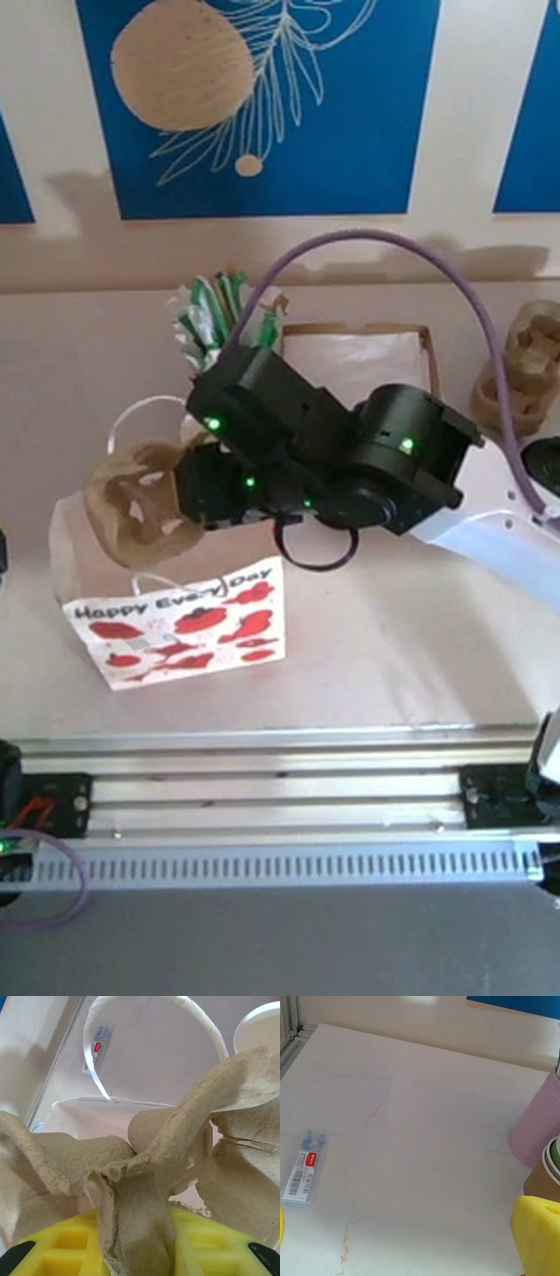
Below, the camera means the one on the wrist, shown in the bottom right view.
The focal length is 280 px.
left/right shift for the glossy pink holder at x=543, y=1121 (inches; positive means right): 8.9
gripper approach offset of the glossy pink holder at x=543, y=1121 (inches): 12.1
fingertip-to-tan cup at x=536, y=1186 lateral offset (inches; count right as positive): 7.8
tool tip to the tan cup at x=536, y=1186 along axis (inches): 9.3
